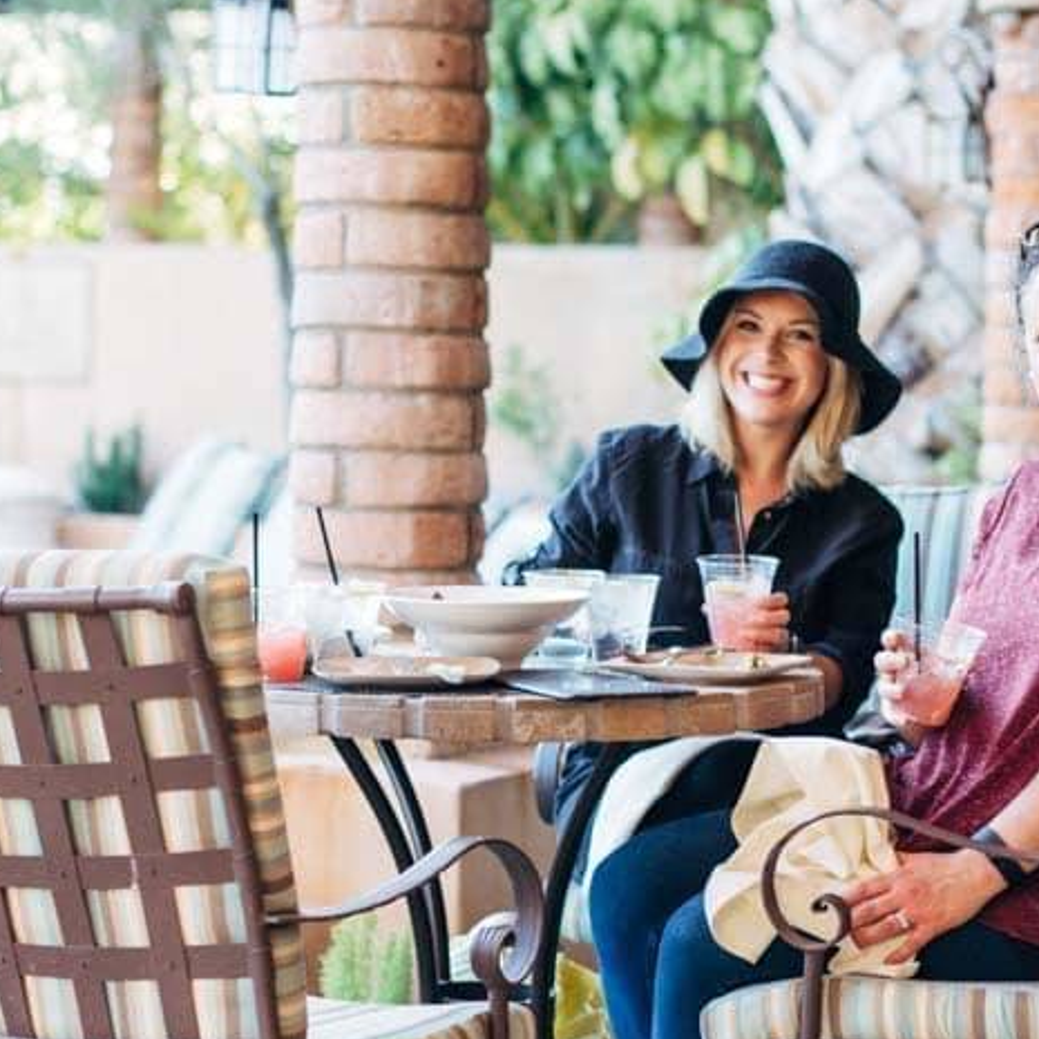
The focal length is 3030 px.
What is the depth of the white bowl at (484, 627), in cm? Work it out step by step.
Edges: (381, 603), (582, 608)
Physical size: about 25.8 cm
Size in the image = sqrt((582 - 381)^2 + (608 - 603)^2) = 201 px
Depth = focal length * physical size / size in the image = 3030 * 25.8 / 201 = 388.9 cm
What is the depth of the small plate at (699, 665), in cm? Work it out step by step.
Edges: (602, 665), (818, 665)
Physical size: about 28.0 cm
Size in the image = 818 - 602 = 216 px
Depth = focal length * physical size / size in the image = 3030 * 28.0 / 216 = 392.8 cm
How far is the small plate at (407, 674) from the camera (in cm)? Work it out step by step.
Edges: (310, 672), (503, 672)
Physical size: about 23.7 cm
Size in the image = 503 - 310 = 193 px
Depth = focal length * physical size / size in the image = 3030 * 23.7 / 193 = 372.1 cm
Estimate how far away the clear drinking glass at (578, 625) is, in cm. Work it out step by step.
Edges: (562, 568), (562, 667)
Physical size: about 13.3 cm
Size in the image = 667 - 568 = 99 px
Depth = focal length * physical size / size in the image = 3030 * 13.3 / 99 = 407.1 cm
